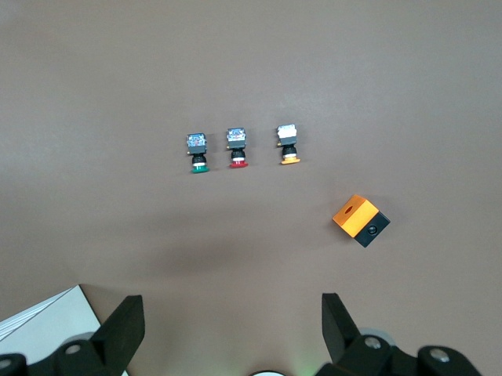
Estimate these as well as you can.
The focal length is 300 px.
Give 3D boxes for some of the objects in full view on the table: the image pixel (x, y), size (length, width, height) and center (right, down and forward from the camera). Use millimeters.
- orange and black block: [358, 217]; [73, 73, 75]; [216, 61, 613] mm
- orange and black block: [286, 133]; [78, 36, 27]; [76, -89, 622] mm

